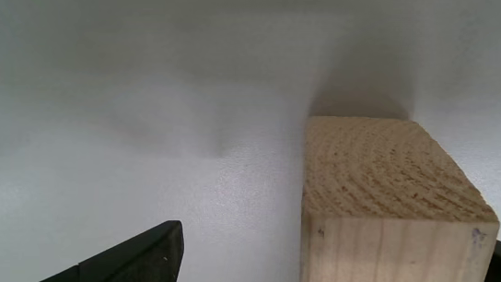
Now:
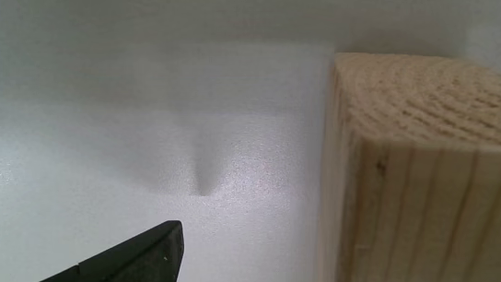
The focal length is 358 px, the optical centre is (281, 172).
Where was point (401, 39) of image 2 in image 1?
[365, 103]
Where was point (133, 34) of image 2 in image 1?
[147, 100]
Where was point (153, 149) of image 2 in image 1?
[163, 190]
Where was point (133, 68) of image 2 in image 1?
[147, 126]
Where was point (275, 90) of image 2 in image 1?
[264, 143]
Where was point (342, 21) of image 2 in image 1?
[315, 90]
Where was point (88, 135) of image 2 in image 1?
[109, 179]
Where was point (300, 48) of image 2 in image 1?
[283, 110]
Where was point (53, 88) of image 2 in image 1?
[81, 142]
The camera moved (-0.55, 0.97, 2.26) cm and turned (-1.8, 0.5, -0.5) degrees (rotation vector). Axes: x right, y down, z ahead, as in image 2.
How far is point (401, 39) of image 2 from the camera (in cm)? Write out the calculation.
Same point in image 1: (365, 103)
Lens distortion: small
Corrected for the turn = (365, 103) rotated by (1.8, -0.5, 0.5) degrees = (363, 92)
Shift in y = 92 - 39 = 53 px
Pixels from centre = 92 - 172 = -80 px
Depth = (focal length * move down - pixels from centre * move ahead) / shift = (358 * 0.97 - (-80) * 2.26) / 53 = (347.26 - (-180.8)) / 53 = 528.06 / 53 = 10.0 cm
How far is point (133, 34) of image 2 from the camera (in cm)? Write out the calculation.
Same point in image 1: (147, 100)
Lens distortion: small
Corrected for the turn = (147, 100) rotated by (1.8, -0.5, 0.5) degrees = (143, 87)
Shift in y = 87 - 34 = 53 px
Pixels from centre = 87 - 172 = -85 px
Depth = (focal length * move down - pixels from centre * move ahead) / shift = (358 * 0.97 - (-85) * 2.26) / 53 = (347.26 - (-192.1)) / 53 = 539.36 / 53 = 10.2 cm
